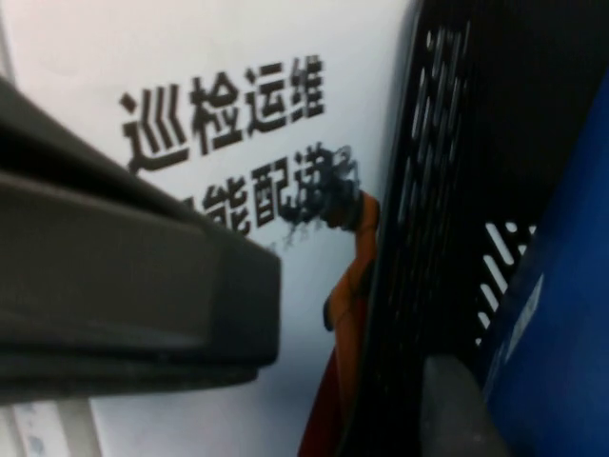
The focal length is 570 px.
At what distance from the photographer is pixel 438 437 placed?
0.082 m

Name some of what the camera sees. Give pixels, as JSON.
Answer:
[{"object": "blue cover", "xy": [561, 313]}]

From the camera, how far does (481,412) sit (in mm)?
89
